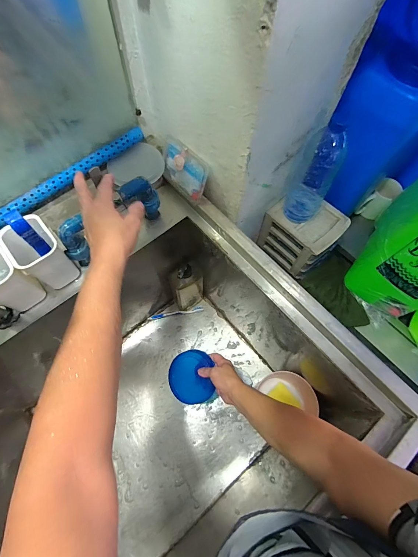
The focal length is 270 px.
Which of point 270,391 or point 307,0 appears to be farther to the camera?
point 270,391

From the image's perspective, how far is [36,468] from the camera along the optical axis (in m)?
0.215

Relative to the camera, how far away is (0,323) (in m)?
0.495

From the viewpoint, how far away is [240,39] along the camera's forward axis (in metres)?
0.314

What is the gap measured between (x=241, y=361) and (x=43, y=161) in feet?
2.353

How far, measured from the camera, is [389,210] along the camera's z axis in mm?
622

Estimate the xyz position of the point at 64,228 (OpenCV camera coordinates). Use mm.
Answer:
(-236, -82, 450)

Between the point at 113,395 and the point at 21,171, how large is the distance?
421 mm

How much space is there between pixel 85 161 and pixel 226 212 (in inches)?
11.40

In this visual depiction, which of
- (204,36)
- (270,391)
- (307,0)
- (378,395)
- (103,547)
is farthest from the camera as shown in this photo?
(270,391)

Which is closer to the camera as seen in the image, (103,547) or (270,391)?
(103,547)

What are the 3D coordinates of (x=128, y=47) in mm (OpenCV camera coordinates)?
(-131, -376, 451)

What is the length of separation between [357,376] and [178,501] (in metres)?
0.595

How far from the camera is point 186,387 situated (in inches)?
25.16

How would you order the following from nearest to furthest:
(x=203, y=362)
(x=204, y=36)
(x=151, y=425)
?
(x=204, y=36)
(x=203, y=362)
(x=151, y=425)

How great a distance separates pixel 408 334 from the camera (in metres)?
0.717

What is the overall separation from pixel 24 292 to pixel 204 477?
0.656 m

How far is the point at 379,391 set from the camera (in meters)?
0.451

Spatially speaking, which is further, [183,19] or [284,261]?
[284,261]

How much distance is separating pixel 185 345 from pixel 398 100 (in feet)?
2.572

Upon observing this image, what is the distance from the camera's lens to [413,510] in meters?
0.236

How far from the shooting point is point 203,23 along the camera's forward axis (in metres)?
0.340

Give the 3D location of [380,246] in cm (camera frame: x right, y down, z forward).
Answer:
(38.0, -7.0, 60.7)
